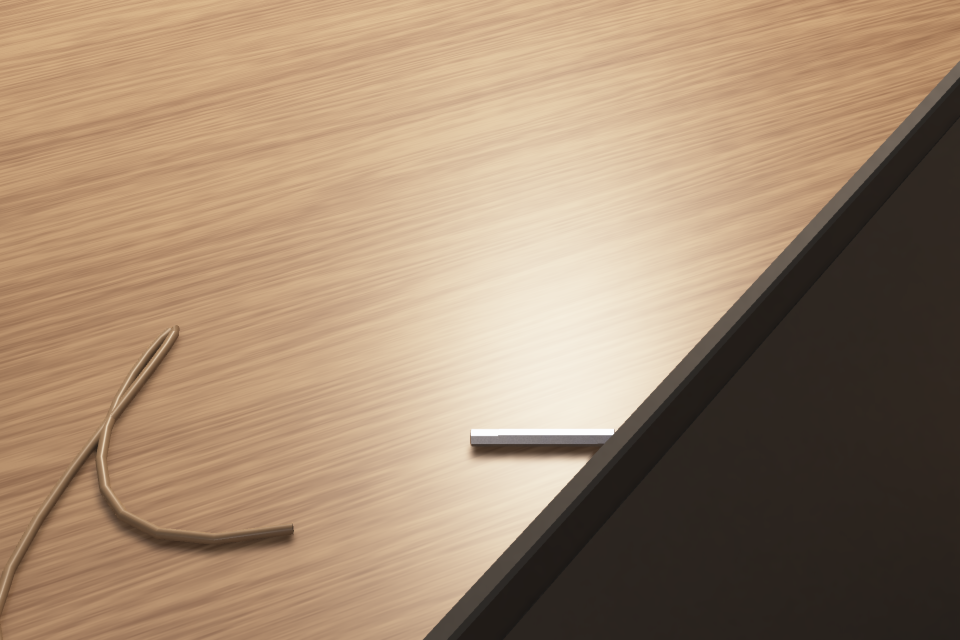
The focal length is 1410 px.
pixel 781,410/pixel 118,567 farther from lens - Pixel 118,567.
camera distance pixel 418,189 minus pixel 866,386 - 37.3 cm.
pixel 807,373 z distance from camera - 36.4 cm.
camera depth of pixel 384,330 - 66.2 cm.
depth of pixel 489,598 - 28.1 cm.
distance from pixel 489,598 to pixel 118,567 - 30.9 cm.
